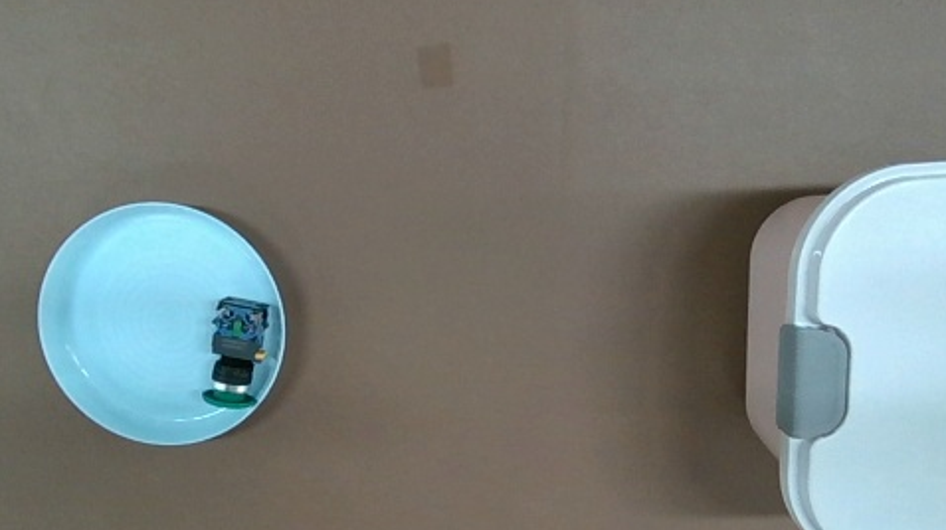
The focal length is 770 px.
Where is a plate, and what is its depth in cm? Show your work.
Pixel: (135, 283)
Edges: (38, 323), (283, 323)
Apparent size = 283 - 38 = 245 px
True size ≈ 18.3 cm
Distance from the camera = focal length · true size / apparent size = 770 · 18.3 / 245 = 57.5 cm
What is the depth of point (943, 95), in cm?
54.2
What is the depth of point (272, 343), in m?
0.570
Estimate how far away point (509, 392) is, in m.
0.586
